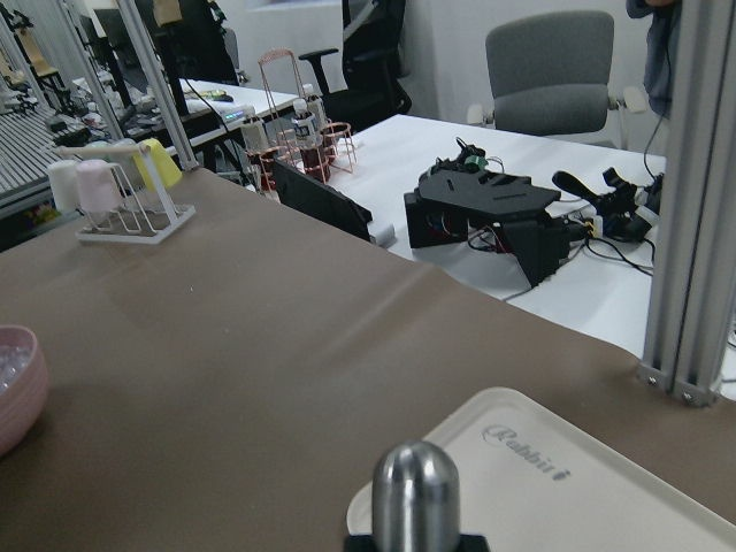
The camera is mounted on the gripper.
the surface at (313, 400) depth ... 61.3 cm
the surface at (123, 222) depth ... 114.7 cm
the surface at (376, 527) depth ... 13.7 cm
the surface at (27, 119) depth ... 248.8 cm
